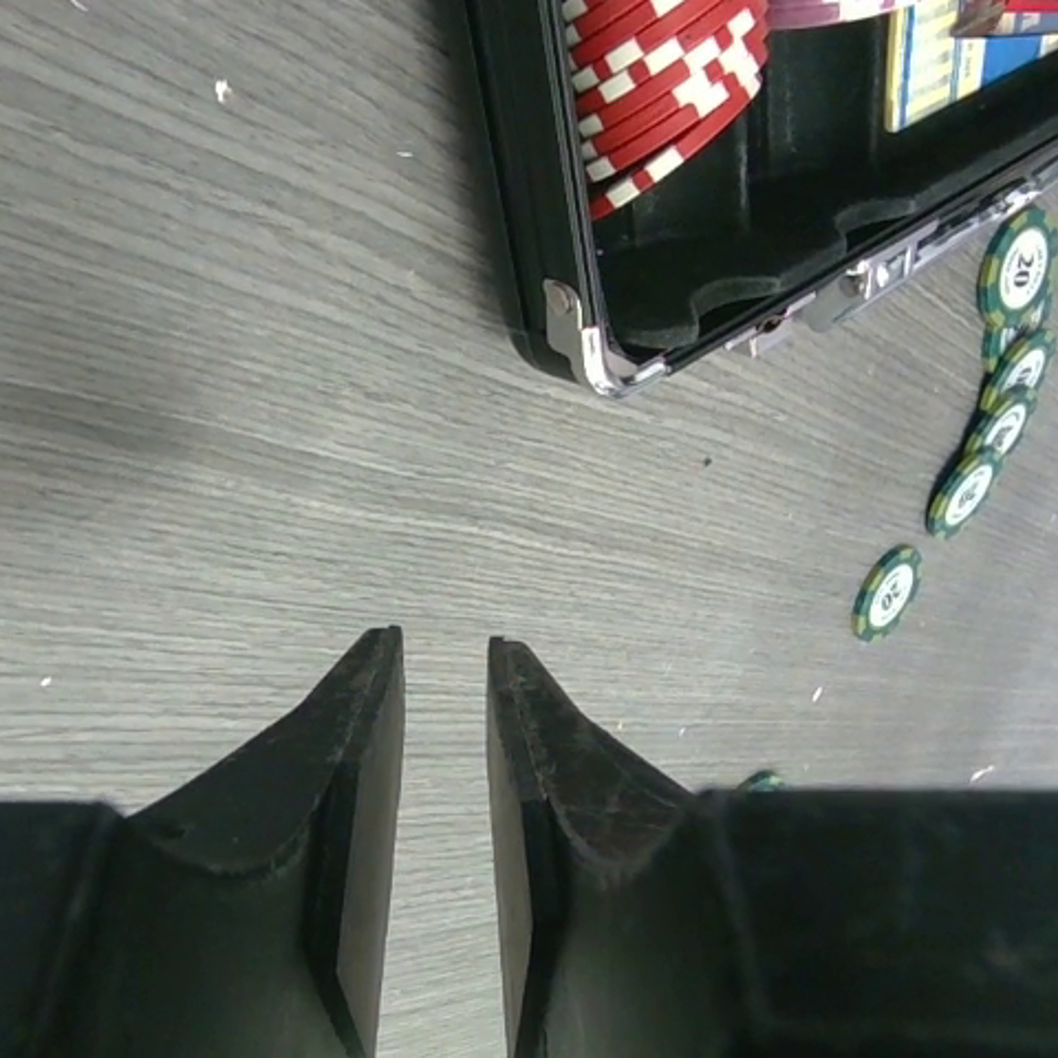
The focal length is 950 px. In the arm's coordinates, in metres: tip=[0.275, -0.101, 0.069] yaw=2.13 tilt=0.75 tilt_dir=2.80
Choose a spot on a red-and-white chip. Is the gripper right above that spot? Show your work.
Red-and-white chip: at (653, 76)
Where the gripper would land: (272, 528)
Gap right in the image ≈ 0.051 m
Gap up in the image ≈ 0.082 m
Image right, in the arm's axes = (cos(yaw), sin(yaw)) = (cos(2.13), sin(2.13)) = (-0.531, 0.848)
Image up, in the arm's axes = (-sin(yaw), cos(yaw)) = (-0.848, -0.531)
Move = gap right × image right + gap up × image up = 0.051 × (-0.531, 0.848) + 0.082 × (-0.848, -0.531) = (-0.097, 0.000) m
Goal = tip + move = (0.275, -0.101) + (-0.097, 0.000) = (0.178, -0.101) m
Distance to move = √((-0.097)² + 0.000²) = 0.097 m
Lined up (within 0.02 m)? 0.097 ≥ 0.02, so no
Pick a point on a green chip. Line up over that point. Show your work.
Green chip: at (887, 594)
Where the gripper would land: (272, 528)
Gap right in the image ≈ 0.247 m
Gap up in the image ≈ -0.093 m
Image right, in the arm's axes = (cos(yaw), sin(yaw)) = (cos(2.13), sin(2.13)) = (-0.531, 0.848)
Image up, in the arm's axes = (-sin(yaw), cos(yaw)) = (-0.848, -0.531)
Move = gap right × image right + gap up × image up = 0.247 × (-0.531, 0.848) + (-0.093) × (-0.848, -0.531) = (-0.052, 0.259) m
Goal = tip + move = (0.275, -0.101) + (-0.052, 0.259) = (0.223, 0.158) m
Distance to move = √((-0.052)² + 0.259²) = 0.264 m
Lined up before the move (within 0.02 m)? 0.264 ≥ 0.02, so no
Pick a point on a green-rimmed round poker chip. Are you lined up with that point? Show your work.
Green-rimmed round poker chip: at (966, 490)
Where the gripper would land: (272, 528)
Gap right in the image ≈ 0.280 m
Gap up in the image ≈ -0.057 m, after correcting for the viewing angle (in raw pixels, the point is above the landing spot)
Image right, in the arm's axes = (cos(yaw), sin(yaw)) = (cos(2.13), sin(2.13)) = (-0.531, 0.848)
Image up, in the arm's axes = (-sin(yaw), cos(yaw)) = (-0.848, -0.531)
Move = gap right × image right + gap up × image up = 0.280 × (-0.531, 0.848) + (-0.057) × (-0.848, -0.531) = (-0.100, 0.268) m
Goal = tip + move = (0.275, -0.101) + (-0.100, 0.268) = (0.175, 0.167) m
Distance to move = √((-0.100)² + 0.268²) = 0.286 m
Lined up (within 0.02 m)? 0.286 ≥ 0.02, so no
